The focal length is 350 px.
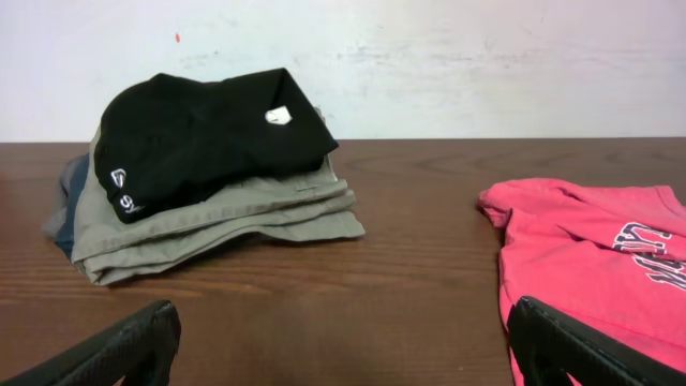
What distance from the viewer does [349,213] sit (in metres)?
0.39

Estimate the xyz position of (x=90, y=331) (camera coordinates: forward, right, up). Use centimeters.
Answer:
(27.6, -20.5, -11.1)

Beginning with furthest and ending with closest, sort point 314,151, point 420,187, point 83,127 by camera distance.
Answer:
1. point 83,127
2. point 420,187
3. point 314,151

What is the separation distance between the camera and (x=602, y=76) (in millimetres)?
581

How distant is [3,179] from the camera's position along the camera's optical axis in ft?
1.56

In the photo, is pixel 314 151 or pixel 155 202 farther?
pixel 314 151

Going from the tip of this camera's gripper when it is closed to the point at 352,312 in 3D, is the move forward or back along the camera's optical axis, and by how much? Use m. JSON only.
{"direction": "forward", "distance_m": 0.204}

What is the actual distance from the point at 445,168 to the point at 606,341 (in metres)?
0.47

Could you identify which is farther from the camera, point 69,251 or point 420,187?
point 420,187

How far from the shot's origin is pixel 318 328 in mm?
284

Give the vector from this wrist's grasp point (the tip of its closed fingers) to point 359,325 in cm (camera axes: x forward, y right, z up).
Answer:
(19.2, 1.3, -7.5)

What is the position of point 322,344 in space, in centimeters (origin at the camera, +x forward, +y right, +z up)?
(27.2, -1.8, -11.8)

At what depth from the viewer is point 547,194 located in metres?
0.41

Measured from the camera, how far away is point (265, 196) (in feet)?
1.13

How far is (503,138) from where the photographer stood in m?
0.63

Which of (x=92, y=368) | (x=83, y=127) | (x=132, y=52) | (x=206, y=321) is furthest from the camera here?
(x=83, y=127)

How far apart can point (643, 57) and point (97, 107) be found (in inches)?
35.58

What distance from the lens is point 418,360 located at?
0.26 m

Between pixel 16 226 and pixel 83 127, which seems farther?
pixel 83 127

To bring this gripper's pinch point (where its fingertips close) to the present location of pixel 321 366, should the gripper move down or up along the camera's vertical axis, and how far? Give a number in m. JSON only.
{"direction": "down", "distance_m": 0.094}

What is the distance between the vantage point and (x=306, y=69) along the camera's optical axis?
550 millimetres

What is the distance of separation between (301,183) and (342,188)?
0.146 ft

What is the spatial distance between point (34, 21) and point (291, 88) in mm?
409

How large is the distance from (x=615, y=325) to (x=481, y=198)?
0.19 meters

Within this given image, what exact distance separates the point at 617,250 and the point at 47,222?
62.8cm

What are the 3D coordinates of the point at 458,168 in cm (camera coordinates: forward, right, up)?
(52.8, 17.1, 3.8)

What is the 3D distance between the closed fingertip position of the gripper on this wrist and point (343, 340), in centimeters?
19.8
